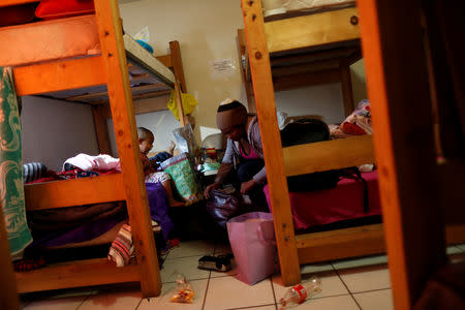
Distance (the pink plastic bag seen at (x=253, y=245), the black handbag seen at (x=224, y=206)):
0.63 m
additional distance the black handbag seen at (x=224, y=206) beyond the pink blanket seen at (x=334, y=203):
0.47 m
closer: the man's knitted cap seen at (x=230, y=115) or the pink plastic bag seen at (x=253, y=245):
the pink plastic bag
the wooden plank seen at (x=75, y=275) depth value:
2.11 m
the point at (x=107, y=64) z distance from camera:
1.97 m
